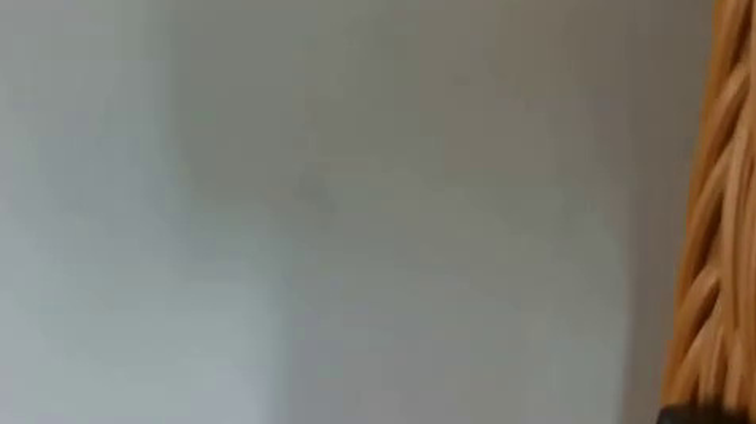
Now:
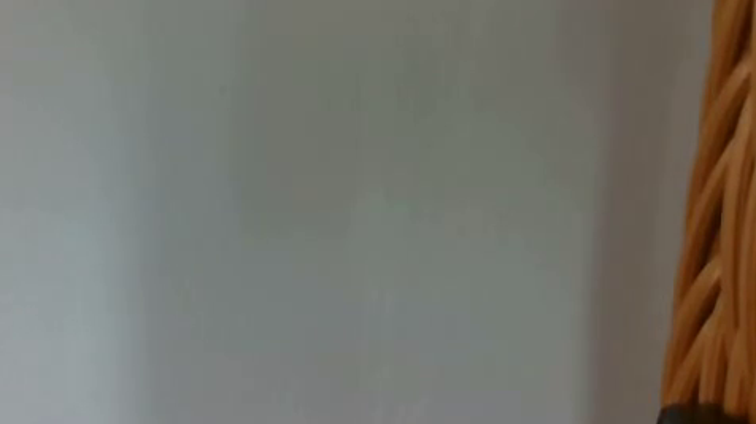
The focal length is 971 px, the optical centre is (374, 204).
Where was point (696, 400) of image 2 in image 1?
on the gripper
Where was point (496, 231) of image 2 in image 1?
out of view
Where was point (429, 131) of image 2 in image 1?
out of view
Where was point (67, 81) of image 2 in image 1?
out of view
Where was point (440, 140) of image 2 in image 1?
out of view
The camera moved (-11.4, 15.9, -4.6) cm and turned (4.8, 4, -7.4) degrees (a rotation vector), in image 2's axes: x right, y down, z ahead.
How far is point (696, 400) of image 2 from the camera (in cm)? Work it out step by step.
Match in image 1: it moves with the camera, so can't triangulate
Estimated depth ≈ 14.2 cm
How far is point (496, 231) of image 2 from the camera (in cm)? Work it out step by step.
Match in image 1: out of view, so can't triangulate
Estimated depth ≈ 20.6 cm
